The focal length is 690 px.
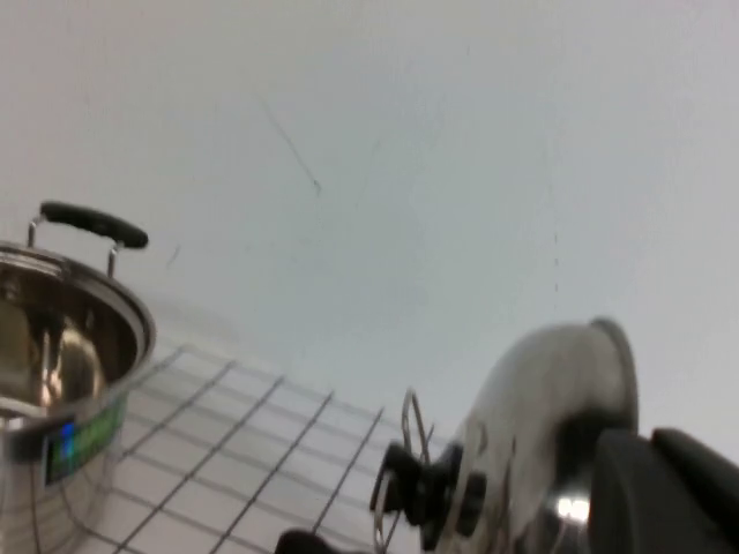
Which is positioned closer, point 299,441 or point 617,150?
point 617,150

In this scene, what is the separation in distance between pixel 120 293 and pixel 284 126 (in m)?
0.191

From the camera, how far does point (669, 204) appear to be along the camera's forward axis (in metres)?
0.484

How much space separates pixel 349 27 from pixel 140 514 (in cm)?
37.1

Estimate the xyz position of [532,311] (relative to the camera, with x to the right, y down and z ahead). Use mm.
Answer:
(131, 12, 538)

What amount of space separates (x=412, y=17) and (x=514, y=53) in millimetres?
77

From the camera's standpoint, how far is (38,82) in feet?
1.941

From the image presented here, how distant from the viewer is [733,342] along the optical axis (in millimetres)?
498

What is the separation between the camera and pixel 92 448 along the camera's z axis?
379 millimetres

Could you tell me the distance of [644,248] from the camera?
1.635 feet

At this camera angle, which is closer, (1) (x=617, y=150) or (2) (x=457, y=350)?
(1) (x=617, y=150)

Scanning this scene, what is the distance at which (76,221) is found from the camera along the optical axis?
47.7cm

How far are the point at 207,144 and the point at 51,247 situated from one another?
189 mm

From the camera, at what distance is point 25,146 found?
614 mm

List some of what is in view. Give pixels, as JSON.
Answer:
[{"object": "lid", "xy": [542, 387]}]

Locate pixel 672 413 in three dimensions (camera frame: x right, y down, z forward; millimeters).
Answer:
(234, 90, 531)

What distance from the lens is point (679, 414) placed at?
20.84 inches

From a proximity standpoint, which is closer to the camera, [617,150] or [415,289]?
[617,150]
